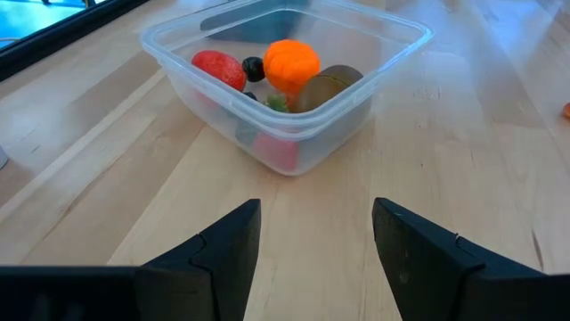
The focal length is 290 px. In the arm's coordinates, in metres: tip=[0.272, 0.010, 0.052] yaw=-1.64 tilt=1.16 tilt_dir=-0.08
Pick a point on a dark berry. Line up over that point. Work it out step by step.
Dark berry: pixel (252, 65)
Where the gripper would land: (303, 287)
Gap right in the picture ≈ -0.043 m
Gap up in the picture ≈ 0.192 m
Picture right, in the arm's axes = (cos(yaw), sin(yaw)) = (cos(-1.64), sin(-1.64)) = (-0.069, -0.998)
Picture up, in the arm's axes = (-sin(yaw), cos(yaw)) = (0.998, -0.069)
Move = gap right × picture right + gap up × picture up = -0.043 × (-0.069, -0.998) + 0.192 × (0.998, -0.069) = (0.195, 0.030) m
Target = tip + move = (0.272, 0.010) + (0.195, 0.030) = (0.467, 0.040) m
Length of the move = √(0.195² + 0.030²) = 0.197 m
Lined up before moving (within 0.02 m)? 0.197 ≥ 0.02, so no
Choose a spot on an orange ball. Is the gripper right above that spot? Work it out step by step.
Orange ball: pixel (291, 61)
Where the gripper would land: (303, 287)
Gap right in the picture ≈ -0.008 m
Gap up in the picture ≈ 0.171 m
Picture right, in the arm's axes = (cos(yaw), sin(yaw)) = (cos(-1.64), sin(-1.64)) = (-0.069, -0.998)
Picture up, in the arm's axes = (-sin(yaw), cos(yaw)) = (0.998, -0.069)
Move = gap right × picture right + gap up × picture up = -0.008 × (-0.069, -0.998) + 0.171 × (0.998, -0.069) = (0.171, -0.004) m
Target = tip + move = (0.272, 0.010) + (0.171, -0.004) = (0.443, 0.006) m
Length of the move = √(0.171² + (-0.004)²) = 0.171 m
Lined up (within 0.02 m)? 0.171 ≥ 0.02, so no
